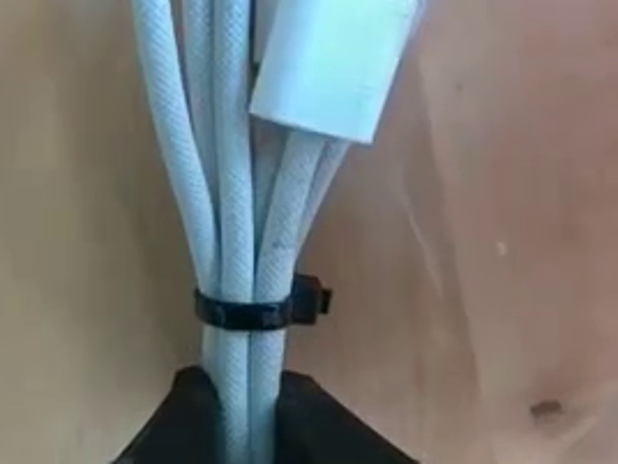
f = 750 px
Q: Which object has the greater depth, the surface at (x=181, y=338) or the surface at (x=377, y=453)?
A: the surface at (x=181, y=338)
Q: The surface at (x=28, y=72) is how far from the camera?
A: approximately 97 mm
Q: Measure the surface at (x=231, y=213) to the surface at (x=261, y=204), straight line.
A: approximately 4 mm
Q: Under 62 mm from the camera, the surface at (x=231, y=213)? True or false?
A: false
